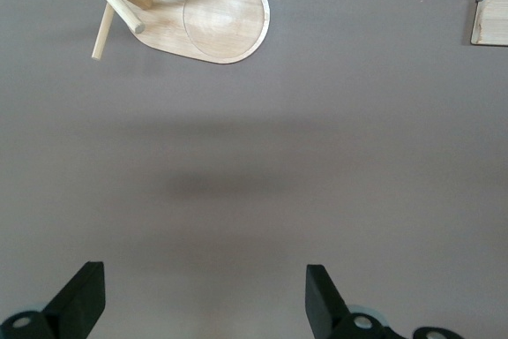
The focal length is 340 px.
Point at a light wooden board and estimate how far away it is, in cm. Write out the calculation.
Position in the image: (209, 14)
Edge pixels: (153, 1), (268, 24)
Apparent span = √((268 - 153)² + (24 - 1)²) = 117 px
Actual span ≈ 17.2 cm
Distance from the camera = focal length × actual span / apparent span = 340 × 17.2 / 117 = 50.0 cm
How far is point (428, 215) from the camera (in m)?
0.58
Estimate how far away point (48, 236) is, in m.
0.59
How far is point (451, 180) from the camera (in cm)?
57.0
